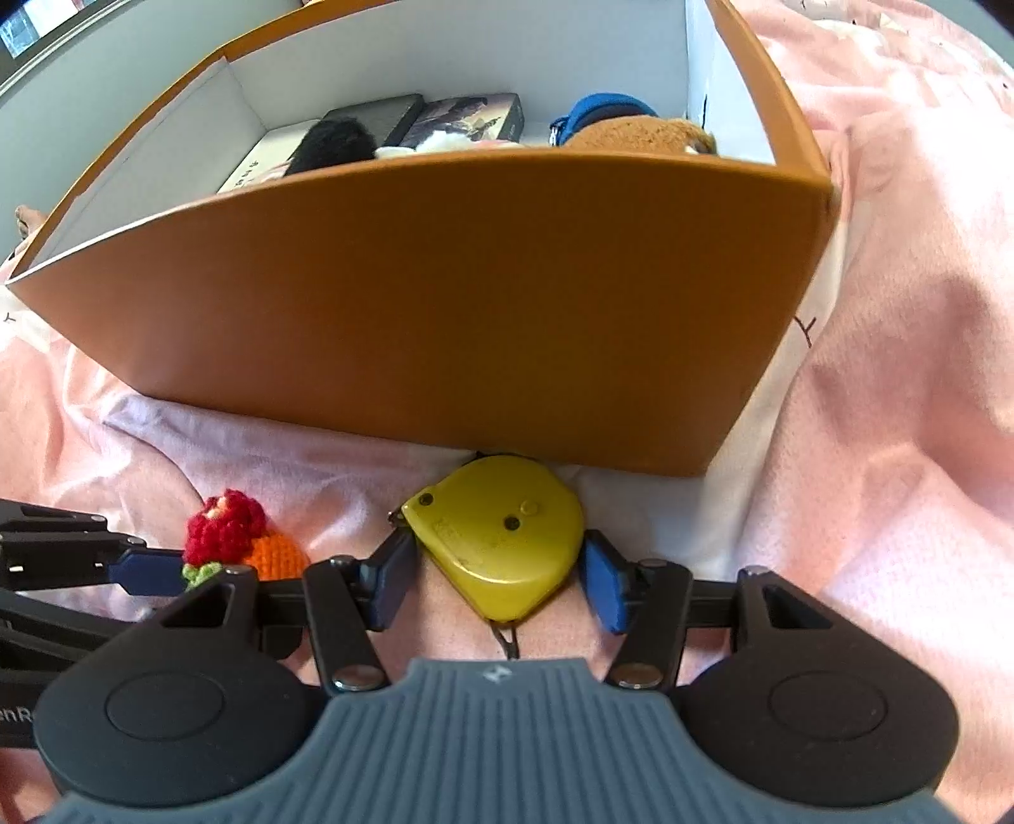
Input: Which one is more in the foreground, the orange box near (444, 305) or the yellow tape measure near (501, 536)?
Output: the orange box
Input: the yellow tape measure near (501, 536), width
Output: about 46 millimetres
